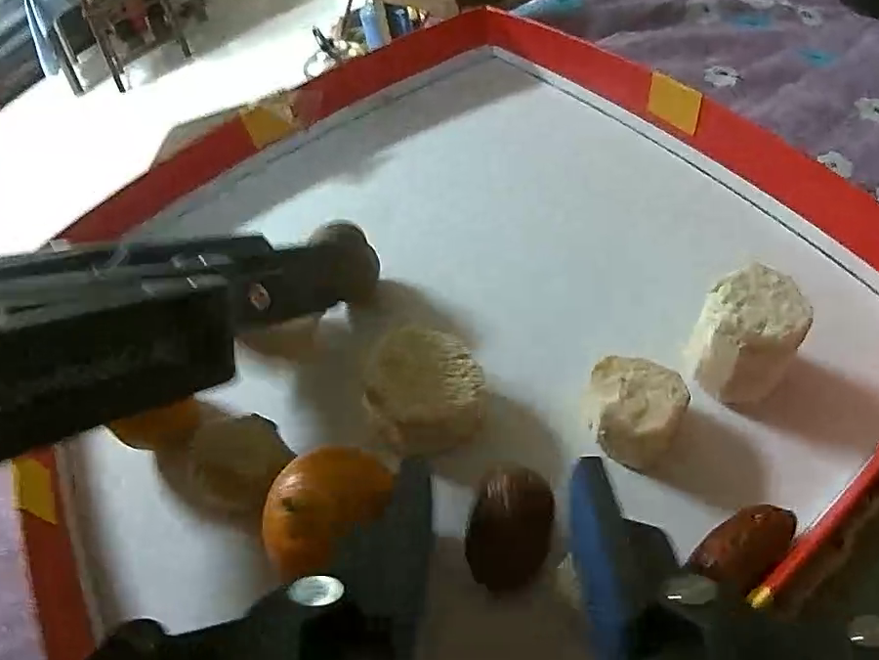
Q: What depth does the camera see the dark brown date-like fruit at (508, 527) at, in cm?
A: 12.5 centimetres
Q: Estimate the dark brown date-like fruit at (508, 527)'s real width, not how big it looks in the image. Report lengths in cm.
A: 1.9 centimetres
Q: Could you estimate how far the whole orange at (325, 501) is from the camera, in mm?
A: 115 millimetres
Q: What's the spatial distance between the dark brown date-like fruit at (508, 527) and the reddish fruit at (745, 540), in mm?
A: 53 millimetres
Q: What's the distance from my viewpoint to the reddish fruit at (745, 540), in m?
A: 0.118 metres
